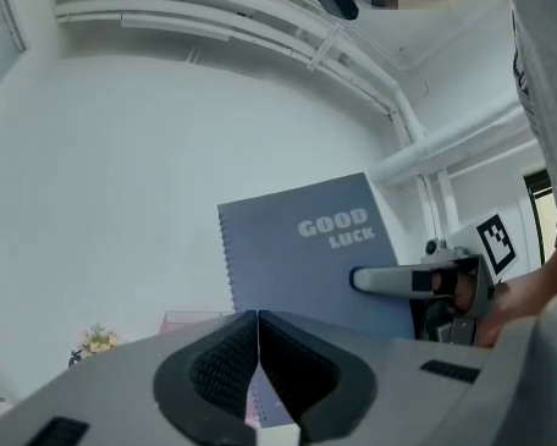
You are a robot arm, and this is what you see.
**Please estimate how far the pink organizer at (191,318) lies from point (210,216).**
18.7 inches

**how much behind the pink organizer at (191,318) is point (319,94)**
33.3 inches

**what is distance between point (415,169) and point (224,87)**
63.8 inches

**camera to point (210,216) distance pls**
33.4 inches

